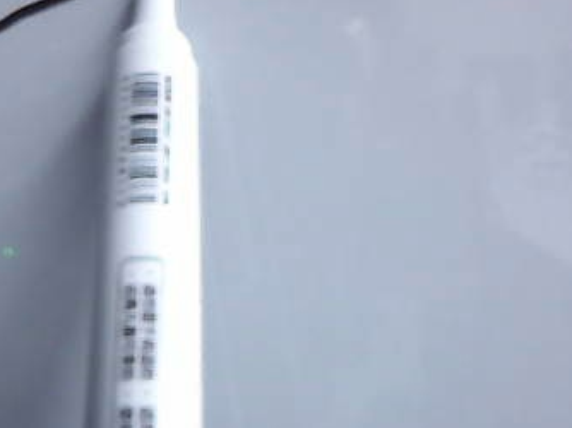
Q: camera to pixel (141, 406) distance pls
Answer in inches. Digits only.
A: 3.7
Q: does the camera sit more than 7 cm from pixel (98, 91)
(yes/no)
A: Yes
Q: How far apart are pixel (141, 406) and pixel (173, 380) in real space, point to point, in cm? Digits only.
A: 0.6
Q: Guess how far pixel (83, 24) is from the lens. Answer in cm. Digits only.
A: 15.4
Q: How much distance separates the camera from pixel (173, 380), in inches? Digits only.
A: 3.8
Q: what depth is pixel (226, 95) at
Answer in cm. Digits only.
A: 15.5
